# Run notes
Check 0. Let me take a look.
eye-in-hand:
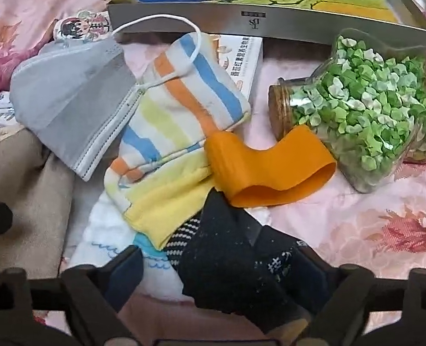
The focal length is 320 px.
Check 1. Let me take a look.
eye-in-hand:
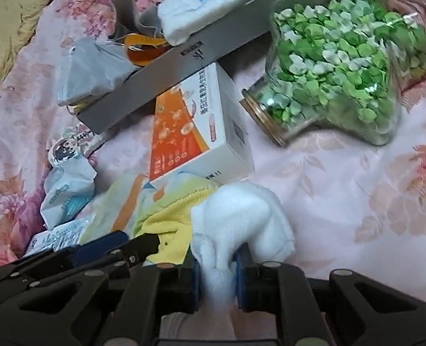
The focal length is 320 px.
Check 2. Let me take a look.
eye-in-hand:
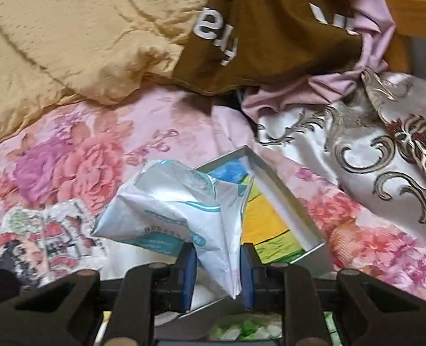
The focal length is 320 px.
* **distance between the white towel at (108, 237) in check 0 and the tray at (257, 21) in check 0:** 23.8 centimetres.
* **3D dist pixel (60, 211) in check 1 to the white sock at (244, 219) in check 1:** 27.3 centimetres.
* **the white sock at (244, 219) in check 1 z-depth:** 13.2 centimetres.
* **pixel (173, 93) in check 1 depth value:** 32.4 centimetres.
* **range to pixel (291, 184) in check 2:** 35.0 centimetres.
